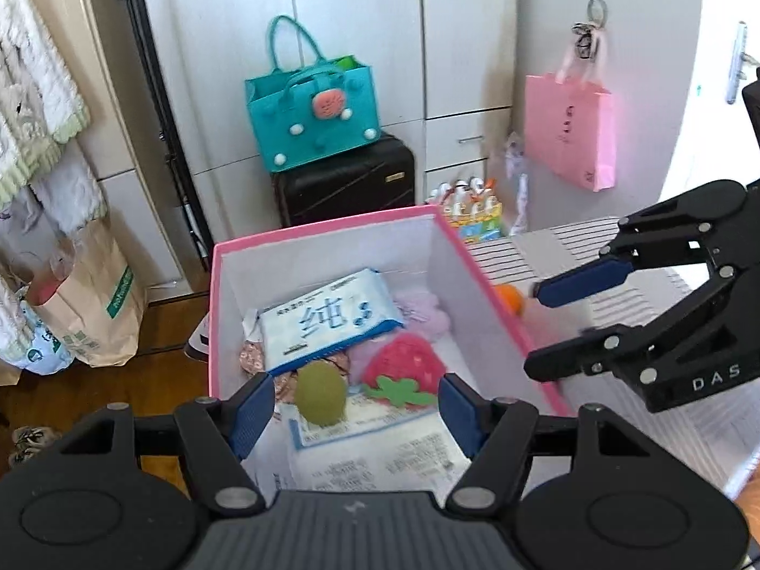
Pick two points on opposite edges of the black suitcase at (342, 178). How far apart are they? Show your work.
Real size ≈ 35.8 cm
Endpoints: (274, 190), (414, 166)
Size in pixels = sqrt((414 - 274)^2 + (190 - 166)^2) = 142 px
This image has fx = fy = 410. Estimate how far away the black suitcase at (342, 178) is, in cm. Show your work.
Distance = focal length * real size / size in pixels = 410 * 35.8 / 142 = 103.4 cm
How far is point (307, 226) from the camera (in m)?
0.352
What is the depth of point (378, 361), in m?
0.305
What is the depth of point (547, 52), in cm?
96.3
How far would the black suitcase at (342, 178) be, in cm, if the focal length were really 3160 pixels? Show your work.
Distance = focal length * real size / size in pixels = 3160 * 35.8 / 142 = 796.7 cm
